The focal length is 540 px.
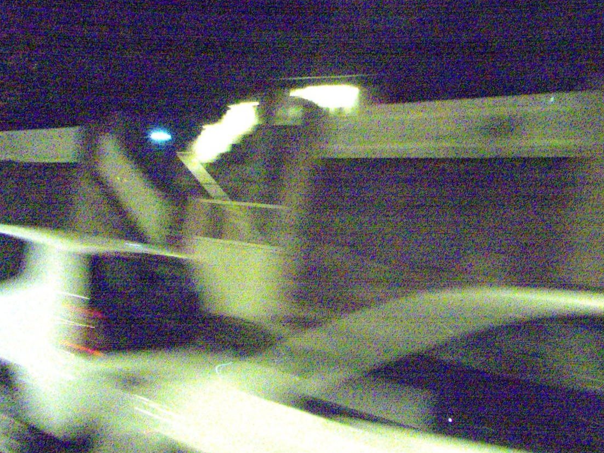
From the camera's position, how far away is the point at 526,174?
539 cm

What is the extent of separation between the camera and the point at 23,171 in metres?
11.5

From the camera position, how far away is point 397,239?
616 centimetres

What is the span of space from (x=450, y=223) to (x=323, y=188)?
71.7 inches

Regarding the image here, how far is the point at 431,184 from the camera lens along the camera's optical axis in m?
6.05

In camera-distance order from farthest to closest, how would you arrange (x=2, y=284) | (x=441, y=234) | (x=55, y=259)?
(x=441, y=234), (x=2, y=284), (x=55, y=259)

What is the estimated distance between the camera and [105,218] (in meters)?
9.63

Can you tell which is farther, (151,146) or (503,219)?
(151,146)

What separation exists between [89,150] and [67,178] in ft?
2.38

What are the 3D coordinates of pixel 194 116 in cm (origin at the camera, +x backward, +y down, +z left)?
(-1416, -262, 263)

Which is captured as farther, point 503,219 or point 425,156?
point 425,156

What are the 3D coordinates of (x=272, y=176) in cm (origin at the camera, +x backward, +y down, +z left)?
(-1015, -87, 52)

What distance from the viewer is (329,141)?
7.16 meters

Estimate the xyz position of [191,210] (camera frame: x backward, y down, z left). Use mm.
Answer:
(-8455, -223, 1631)

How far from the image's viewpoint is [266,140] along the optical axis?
409 inches

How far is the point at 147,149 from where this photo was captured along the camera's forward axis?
522 inches

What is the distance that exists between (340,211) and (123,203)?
14.8 ft

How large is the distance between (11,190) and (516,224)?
10248 millimetres

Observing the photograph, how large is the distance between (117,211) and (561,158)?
6972 mm

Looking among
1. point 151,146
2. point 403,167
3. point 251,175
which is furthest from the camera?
point 151,146

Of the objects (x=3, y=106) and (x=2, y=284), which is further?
(x=3, y=106)

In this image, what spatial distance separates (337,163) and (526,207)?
8.23 feet

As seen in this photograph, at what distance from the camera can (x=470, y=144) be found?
5914 mm
